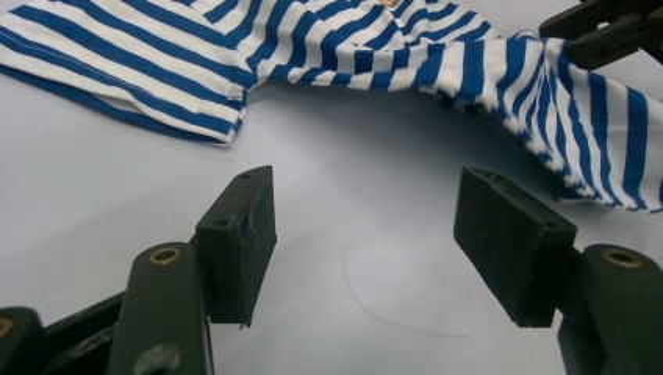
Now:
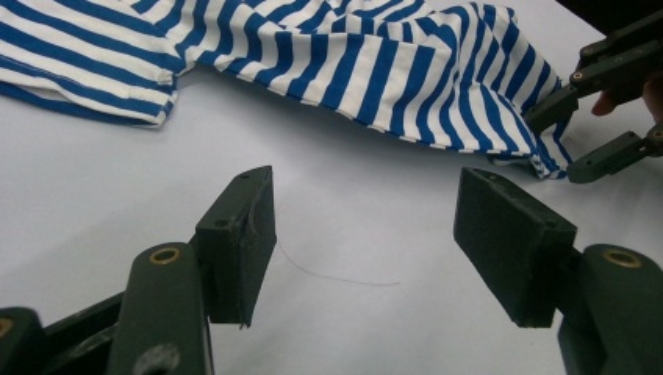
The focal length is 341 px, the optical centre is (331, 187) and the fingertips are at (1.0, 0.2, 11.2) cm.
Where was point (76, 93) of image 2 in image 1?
[148, 104]
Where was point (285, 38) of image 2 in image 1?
[366, 55]
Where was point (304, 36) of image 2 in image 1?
[385, 54]
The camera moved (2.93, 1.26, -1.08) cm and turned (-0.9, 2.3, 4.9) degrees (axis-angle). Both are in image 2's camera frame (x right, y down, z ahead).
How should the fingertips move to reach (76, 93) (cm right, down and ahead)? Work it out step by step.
Match in image 1: (148, 104)
Lens distortion: small
Corrected for the turn = (148, 104) rotated by (0.9, -2.3, -4.9) degrees = (122, 113)
Shift in x = 122 - 76 = 46 px
Pixels from centre = 122 - 331 = -209 px
Depth = (focal length * move right - pixels from centre * move ahead) / shift = (341 * 2.93 - (-209) * (-1.08)) / 46 = (999.13 - 225.72) / 46 = 773.41 / 46 = 16.8 cm
Right of the camera ~ -12.8 cm
Down from the camera ~ -4.7 cm
From the fingertips = (right, down, depth) - fingertips = (-12.8, -4.7, 16.8) - (1.0, 0.2, 11.2) = (-13.8, -4.9, 5.6) cm
Would the fingertips close on that exact spot? no
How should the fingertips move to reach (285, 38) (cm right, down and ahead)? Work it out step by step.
Match in image 1: (366, 55)
Lens distortion: small
Corrected for the turn = (366, 55) rotated by (0.9, -2.3, -4.9) degrees = (341, 47)
Shift in x = 341 - 285 = 56 px
Pixels from centre = 341 - 331 = 10 px
Depth = (focal length * move right - pixels from centre * move ahead) / shift = (341 * 2.93 - 10 * (-1.08)) / 56 = (999.13 - (-10.8)) / 56 = 1009.93 / 56 = 18.0 cm
Right of the camera ~ -2.5 cm
Down from the camera ~ -8.0 cm
From the fingertips = (right, down, depth) - fingertips = (-2.5, -8.0, 18.0) - (1.0, 0.2, 11.2) = (-3.5, -8.2, 6.8) cm
Would the fingertips close on that exact spot? no
